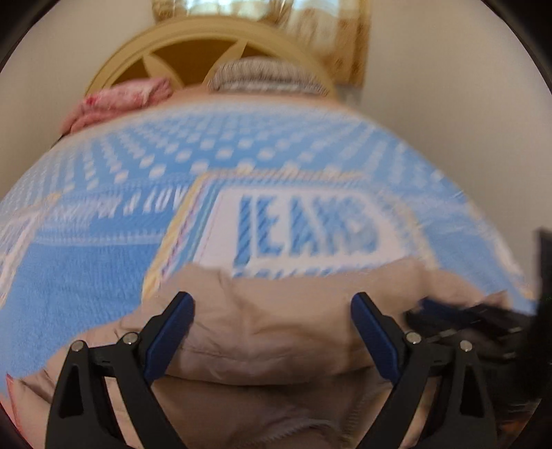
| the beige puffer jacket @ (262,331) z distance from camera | 4 inches. |
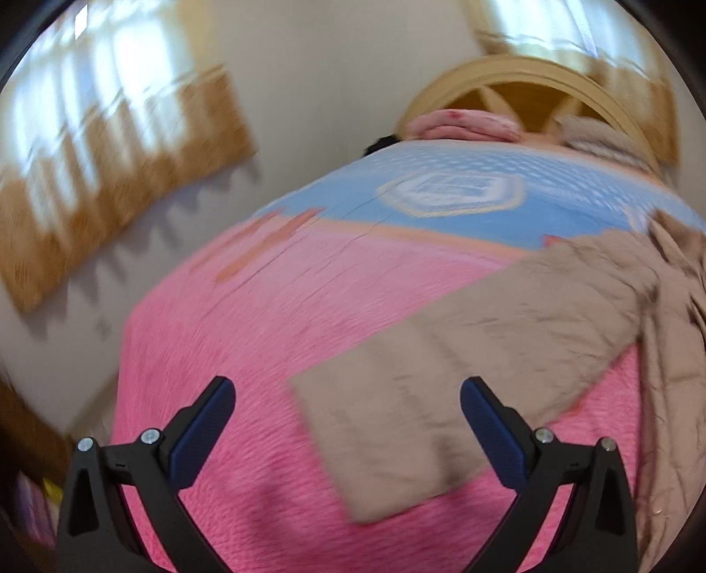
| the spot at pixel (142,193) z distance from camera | 34 inches. |
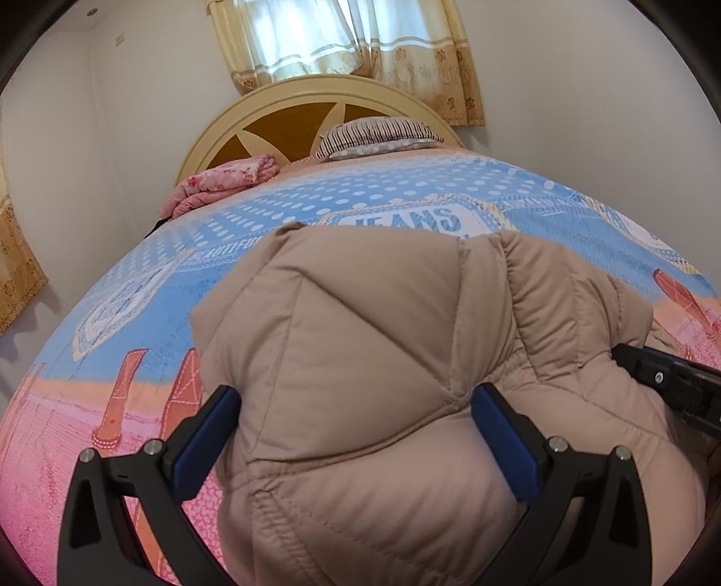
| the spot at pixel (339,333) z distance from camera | 5 inches. |
